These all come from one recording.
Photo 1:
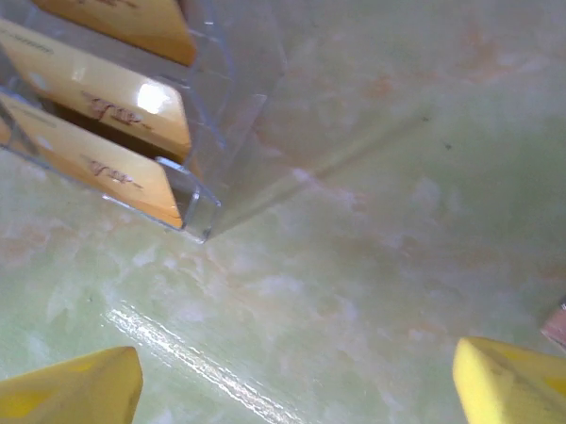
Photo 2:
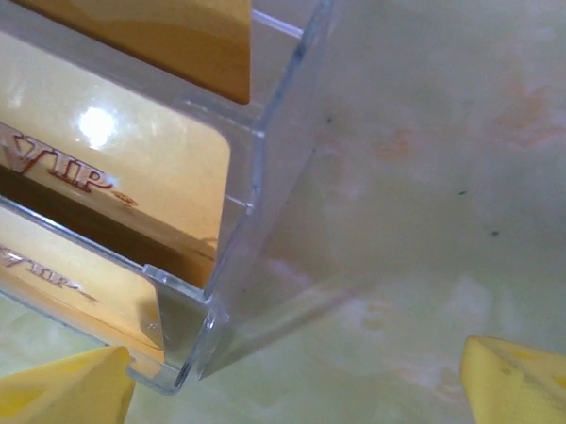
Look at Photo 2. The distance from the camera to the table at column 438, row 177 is 12.4cm.
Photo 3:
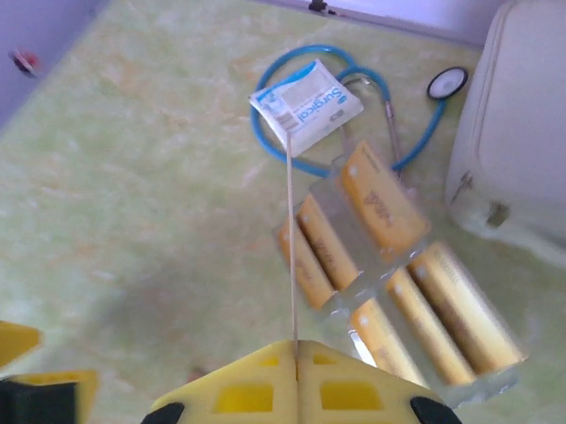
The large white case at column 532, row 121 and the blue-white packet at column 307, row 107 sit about 22.6cm from each other.
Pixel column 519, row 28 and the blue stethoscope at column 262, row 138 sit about 27.4cm from each other.
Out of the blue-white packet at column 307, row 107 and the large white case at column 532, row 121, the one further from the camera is the blue-white packet.
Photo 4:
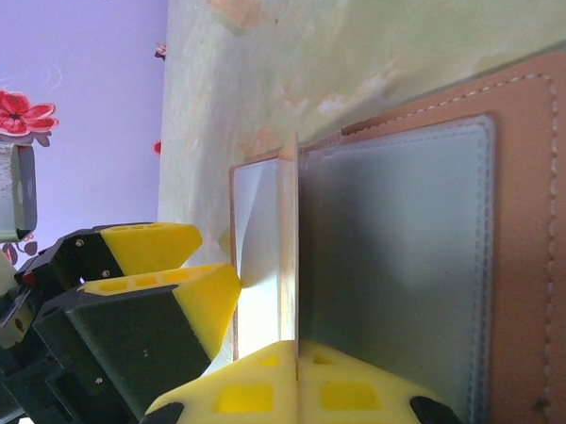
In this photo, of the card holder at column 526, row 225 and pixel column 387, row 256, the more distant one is pixel column 387, row 256.
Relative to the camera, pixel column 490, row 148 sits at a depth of 6.7cm.
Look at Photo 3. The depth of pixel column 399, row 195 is 26.5cm.
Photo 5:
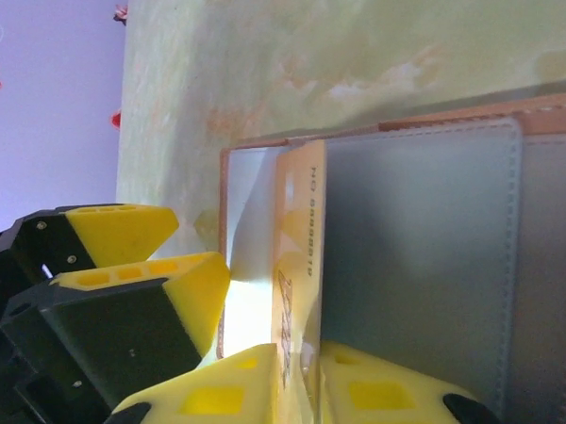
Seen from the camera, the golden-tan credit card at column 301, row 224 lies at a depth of 9.1cm.
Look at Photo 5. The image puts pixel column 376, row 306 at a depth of 9.8cm.
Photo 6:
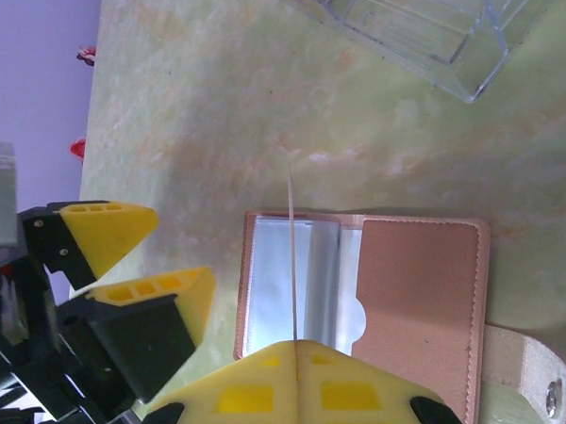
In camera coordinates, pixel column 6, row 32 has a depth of 60.6cm.
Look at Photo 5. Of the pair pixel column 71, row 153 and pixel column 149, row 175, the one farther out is pixel column 71, row 153.
